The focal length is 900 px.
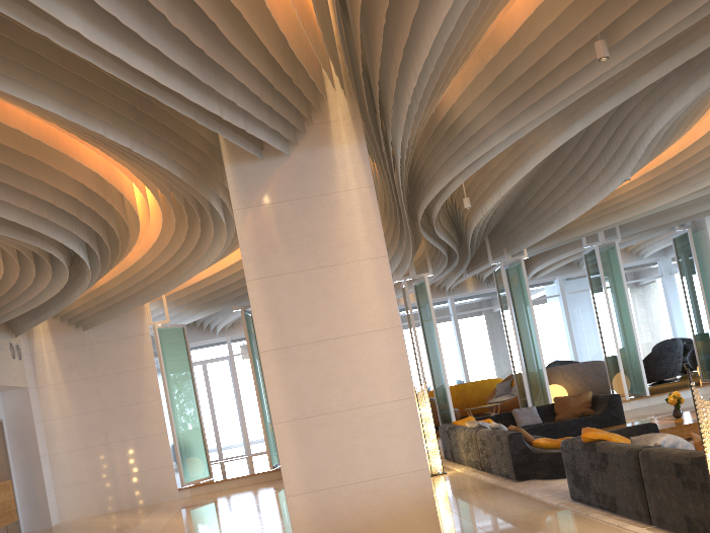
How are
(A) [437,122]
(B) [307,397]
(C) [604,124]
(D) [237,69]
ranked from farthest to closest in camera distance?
(C) [604,124], (A) [437,122], (B) [307,397], (D) [237,69]

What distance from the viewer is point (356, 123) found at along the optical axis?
802cm

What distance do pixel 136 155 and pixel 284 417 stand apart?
8.37 feet

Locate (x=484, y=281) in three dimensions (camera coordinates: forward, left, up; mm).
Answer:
(23861, -3425, -400)

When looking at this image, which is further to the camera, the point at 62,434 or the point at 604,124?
the point at 62,434

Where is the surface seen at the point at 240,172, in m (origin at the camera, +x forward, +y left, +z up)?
(7.86, 0.99, 0.80)

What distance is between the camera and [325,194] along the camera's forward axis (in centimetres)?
790

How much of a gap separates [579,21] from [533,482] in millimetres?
5236

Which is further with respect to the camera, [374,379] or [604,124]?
[604,124]

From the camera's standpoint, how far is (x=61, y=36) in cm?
493

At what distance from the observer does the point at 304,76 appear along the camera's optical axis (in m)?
7.58

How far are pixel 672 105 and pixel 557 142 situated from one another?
1154 millimetres

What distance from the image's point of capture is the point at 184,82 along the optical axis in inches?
238

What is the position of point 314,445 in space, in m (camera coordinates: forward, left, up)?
(7.55, 0.35, -1.52)

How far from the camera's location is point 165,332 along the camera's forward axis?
57.9 feet

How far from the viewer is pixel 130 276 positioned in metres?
14.2

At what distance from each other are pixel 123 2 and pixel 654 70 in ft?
15.5

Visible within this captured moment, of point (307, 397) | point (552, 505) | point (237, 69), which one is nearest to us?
point (237, 69)

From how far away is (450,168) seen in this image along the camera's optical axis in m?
9.95

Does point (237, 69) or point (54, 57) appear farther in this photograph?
point (237, 69)

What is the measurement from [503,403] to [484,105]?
1310 centimetres

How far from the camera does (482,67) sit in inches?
313

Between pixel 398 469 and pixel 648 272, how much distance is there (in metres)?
20.3
